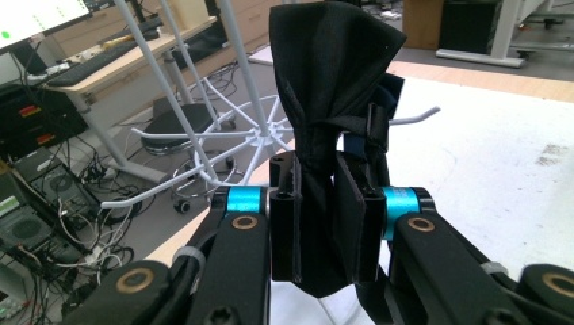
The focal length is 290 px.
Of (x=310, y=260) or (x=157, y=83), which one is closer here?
(x=310, y=260)

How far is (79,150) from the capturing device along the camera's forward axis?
210.8 cm

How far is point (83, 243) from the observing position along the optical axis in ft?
4.494

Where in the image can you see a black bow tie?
[330, 75]

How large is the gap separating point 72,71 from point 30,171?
1.693 ft

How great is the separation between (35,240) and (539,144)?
1605 millimetres

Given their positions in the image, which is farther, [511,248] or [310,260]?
[511,248]

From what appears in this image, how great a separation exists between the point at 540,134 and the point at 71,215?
1.731 m

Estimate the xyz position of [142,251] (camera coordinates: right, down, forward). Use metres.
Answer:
(-0.660, 0.405, 1.335)

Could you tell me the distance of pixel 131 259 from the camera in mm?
1301

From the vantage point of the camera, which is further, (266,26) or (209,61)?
(266,26)

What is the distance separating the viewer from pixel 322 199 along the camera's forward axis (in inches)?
3.58

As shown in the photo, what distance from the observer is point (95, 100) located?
1526mm

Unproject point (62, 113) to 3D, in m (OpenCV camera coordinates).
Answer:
(-1.694, -0.374, 2.199)

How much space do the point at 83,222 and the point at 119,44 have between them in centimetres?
89.1

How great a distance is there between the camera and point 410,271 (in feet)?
0.197

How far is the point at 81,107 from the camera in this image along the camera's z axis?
4.736 feet

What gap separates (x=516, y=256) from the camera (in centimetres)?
30.3
